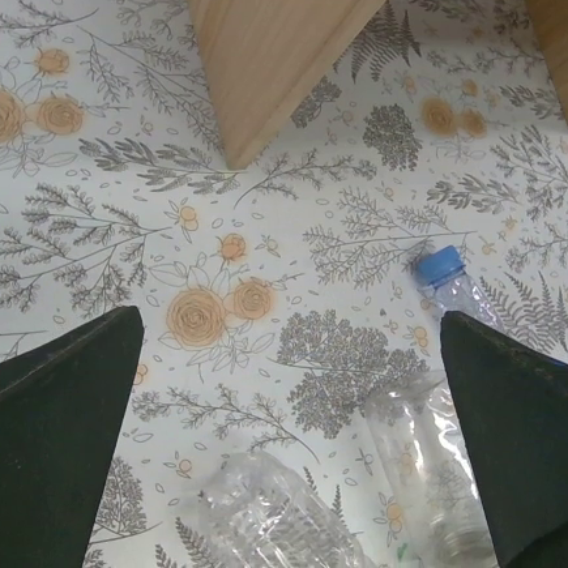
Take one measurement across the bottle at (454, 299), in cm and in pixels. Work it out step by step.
Actual span ≈ 3.9 cm
Endpoints: (438, 309), (477, 285)
Span in the image = √((477 - 438)² + (309 - 285)²) = 46 px
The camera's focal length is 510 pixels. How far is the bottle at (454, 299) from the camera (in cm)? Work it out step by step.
Depth = focal length · actual span / span in the image = 510 · 3.9 / 46 = 43.2 cm
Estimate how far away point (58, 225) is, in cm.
32.0
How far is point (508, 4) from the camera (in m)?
0.547
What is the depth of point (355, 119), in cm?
43.0
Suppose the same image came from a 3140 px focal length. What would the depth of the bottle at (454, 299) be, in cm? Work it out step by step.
Depth = focal length · actual span / span in the image = 3140 · 3.9 / 46 = 266.2 cm
